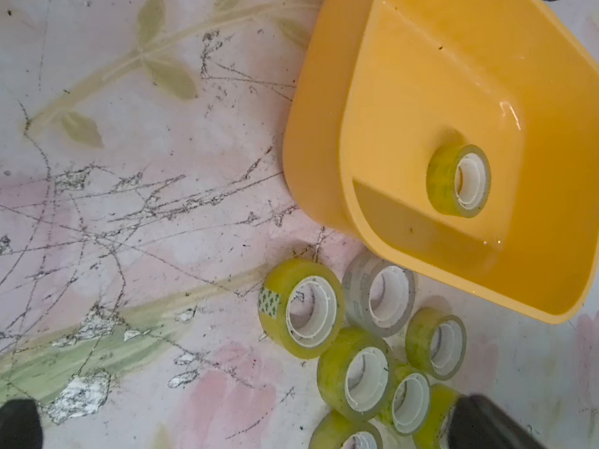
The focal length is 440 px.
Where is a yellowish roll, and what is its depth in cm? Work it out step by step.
Position in the image: (303, 335)
Edge pixels: (275, 341), (329, 269)
Size in pixels = √((329 − 275)² + (341 − 269)²) = 90 px
Physical size ≈ 4.6 cm
Depth = focal length × physical size / size in pixels = 440 × 4.6 / 90 = 22.5 cm
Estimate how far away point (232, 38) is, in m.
0.23
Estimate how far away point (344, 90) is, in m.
0.19
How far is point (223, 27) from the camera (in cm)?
22.5
